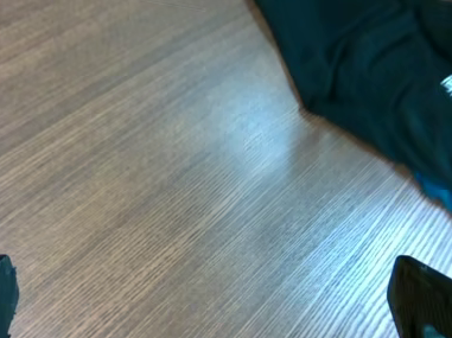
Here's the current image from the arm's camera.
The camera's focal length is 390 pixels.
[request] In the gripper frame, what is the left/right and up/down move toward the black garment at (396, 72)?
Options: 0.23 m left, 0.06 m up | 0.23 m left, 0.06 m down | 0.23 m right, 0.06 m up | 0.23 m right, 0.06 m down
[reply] 0.23 m right, 0.06 m down
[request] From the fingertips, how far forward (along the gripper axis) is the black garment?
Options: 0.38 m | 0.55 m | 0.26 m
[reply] 0.38 m
